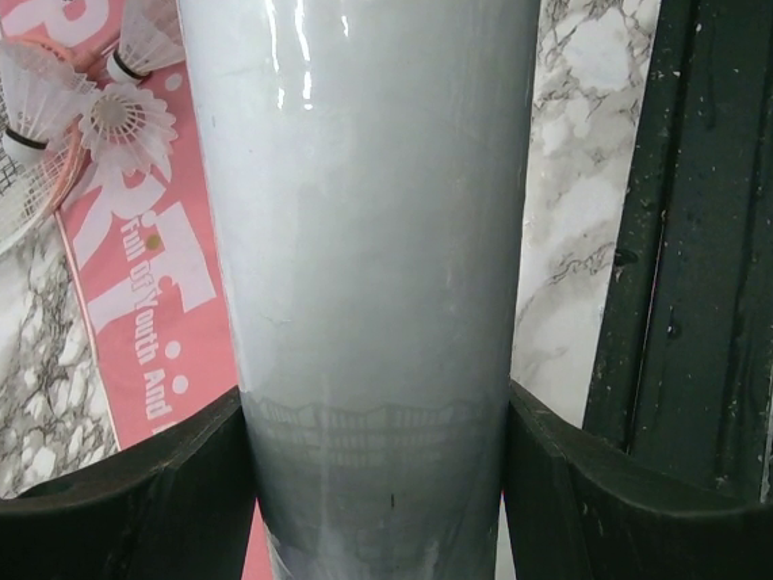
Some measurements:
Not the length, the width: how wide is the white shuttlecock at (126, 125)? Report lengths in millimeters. Approx. 68mm.
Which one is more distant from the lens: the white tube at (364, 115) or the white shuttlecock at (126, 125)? The white shuttlecock.
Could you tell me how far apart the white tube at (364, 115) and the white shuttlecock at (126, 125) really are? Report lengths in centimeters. Approx. 41.0cm.
